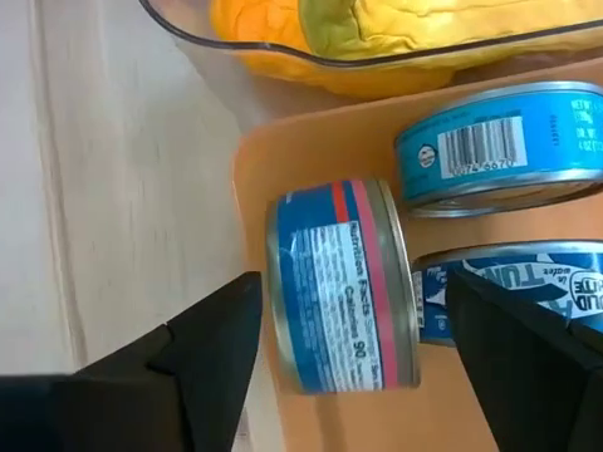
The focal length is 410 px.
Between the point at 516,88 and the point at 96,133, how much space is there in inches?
8.11

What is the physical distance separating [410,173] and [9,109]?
21.9cm

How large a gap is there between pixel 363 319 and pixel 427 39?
10.4 centimetres

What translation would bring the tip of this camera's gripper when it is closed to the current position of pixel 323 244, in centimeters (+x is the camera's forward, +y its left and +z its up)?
(1.8, 1.0, 1.2)

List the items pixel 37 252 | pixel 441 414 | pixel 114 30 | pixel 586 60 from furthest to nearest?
pixel 114 30
pixel 37 252
pixel 441 414
pixel 586 60

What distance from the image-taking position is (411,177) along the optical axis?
0.161m

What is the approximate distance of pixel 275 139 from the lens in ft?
0.511

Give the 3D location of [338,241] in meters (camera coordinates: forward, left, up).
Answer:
(0.126, -0.012, -0.005)

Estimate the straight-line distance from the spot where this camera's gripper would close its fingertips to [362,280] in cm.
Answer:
1.3

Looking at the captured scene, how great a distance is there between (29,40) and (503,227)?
282 millimetres

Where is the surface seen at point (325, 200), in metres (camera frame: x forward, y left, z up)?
(0.136, -0.008, 0.009)

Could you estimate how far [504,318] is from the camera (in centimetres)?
7.7

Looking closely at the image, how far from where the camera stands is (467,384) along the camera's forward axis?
19.7 centimetres

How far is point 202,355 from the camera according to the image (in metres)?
0.067

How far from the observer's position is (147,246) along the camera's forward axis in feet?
0.705

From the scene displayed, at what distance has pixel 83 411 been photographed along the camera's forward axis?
0.040m

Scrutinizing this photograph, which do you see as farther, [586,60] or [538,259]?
[586,60]

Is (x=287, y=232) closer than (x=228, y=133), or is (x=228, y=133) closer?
(x=287, y=232)

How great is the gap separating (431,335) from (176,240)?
5.36 inches

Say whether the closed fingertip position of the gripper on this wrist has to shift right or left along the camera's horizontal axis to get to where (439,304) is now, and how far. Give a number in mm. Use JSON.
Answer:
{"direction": "right", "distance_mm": 31}

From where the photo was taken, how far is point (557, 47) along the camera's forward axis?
15.4cm

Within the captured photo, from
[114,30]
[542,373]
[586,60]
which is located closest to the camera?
[542,373]

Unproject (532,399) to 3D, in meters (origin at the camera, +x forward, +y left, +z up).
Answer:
(0.069, -0.040, -0.030)

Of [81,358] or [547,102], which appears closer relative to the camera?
[547,102]

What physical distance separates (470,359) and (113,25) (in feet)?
0.828

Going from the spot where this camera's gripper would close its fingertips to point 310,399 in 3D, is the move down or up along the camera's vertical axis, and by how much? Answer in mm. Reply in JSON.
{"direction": "down", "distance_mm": 67}

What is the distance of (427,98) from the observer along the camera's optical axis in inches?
5.94
